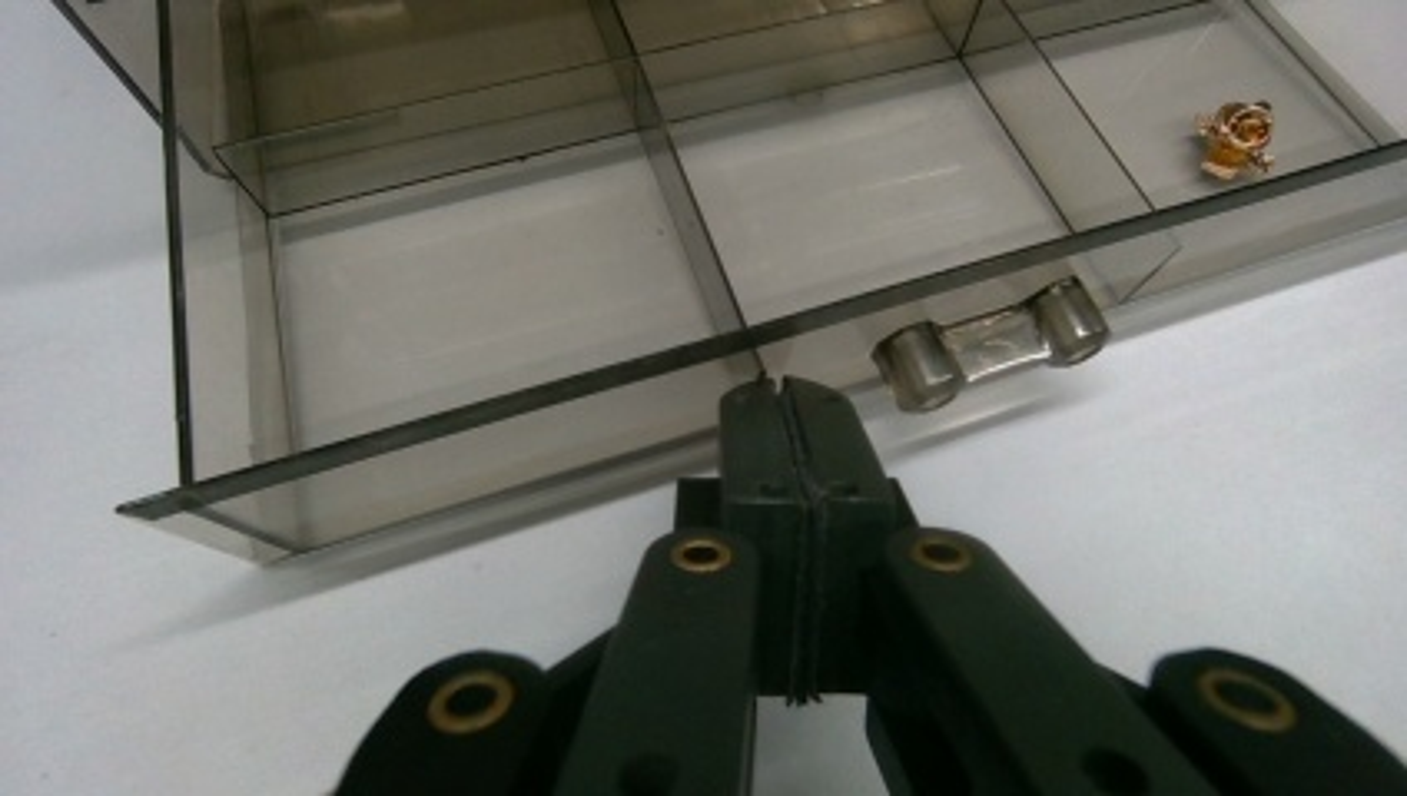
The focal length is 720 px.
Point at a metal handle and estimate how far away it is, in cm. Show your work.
Pixel: (993, 343)
Opposite edges: (883, 380), (1101, 309)
Size in pixels = sqrt((1101 - 883)^2 + (380 - 309)^2) = 229 px
Actual size ≈ 3.0 cm
Distance = focal length * actual size / size in pixels = 720 * 3.0 / 229 = 9.4 cm
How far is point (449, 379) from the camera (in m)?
0.123
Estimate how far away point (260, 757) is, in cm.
9.8
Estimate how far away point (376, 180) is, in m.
0.141
